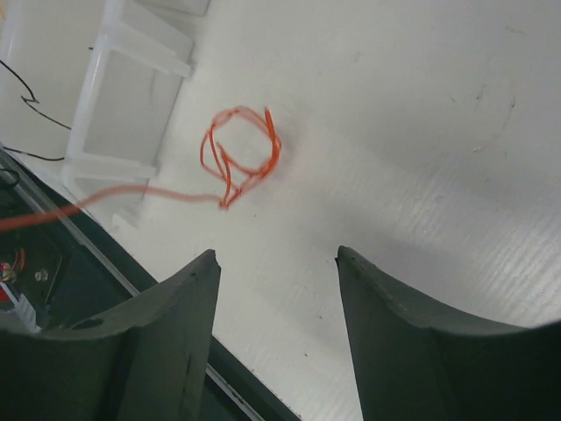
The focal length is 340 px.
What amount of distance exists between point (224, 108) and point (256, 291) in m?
0.142

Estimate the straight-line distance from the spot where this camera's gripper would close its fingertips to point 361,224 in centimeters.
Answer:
8.4

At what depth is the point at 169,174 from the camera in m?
0.292

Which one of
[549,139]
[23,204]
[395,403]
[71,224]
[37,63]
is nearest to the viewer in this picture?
[395,403]

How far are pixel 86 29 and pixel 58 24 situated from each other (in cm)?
2.8

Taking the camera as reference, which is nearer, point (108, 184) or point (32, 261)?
point (108, 184)

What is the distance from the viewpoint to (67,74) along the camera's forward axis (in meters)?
0.313

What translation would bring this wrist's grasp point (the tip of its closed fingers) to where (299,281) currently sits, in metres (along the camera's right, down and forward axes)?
(0.014, 0.028, 0.085)

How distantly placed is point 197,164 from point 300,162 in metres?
0.092

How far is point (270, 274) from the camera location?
0.806 feet

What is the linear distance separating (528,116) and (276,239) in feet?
0.534

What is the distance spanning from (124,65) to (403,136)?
19.1cm

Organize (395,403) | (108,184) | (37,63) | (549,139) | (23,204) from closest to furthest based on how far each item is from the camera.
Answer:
(395,403) → (549,139) → (108,184) → (37,63) → (23,204)

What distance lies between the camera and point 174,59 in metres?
0.261

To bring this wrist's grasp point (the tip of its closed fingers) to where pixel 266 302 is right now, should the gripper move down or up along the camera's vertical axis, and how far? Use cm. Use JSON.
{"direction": "down", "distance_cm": 4.5}

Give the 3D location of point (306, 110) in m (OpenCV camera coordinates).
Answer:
(0.017, -0.072, 0.233)

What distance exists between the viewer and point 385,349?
0.281ft

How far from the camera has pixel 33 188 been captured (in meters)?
0.401

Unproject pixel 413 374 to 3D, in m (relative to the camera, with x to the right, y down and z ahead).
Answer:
(0.026, 0.032, 0.068)

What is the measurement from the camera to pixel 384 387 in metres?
0.086

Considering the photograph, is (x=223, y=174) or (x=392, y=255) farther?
(x=223, y=174)

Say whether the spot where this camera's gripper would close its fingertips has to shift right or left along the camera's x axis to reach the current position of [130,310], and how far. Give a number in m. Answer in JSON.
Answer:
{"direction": "left", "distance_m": 0.036}

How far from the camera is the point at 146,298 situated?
0.302 feet

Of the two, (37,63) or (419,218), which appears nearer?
(419,218)

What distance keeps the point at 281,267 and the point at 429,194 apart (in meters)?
0.107

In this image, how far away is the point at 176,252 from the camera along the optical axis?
289 mm

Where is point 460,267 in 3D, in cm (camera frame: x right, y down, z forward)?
(10.0, 2.9, 18.9)
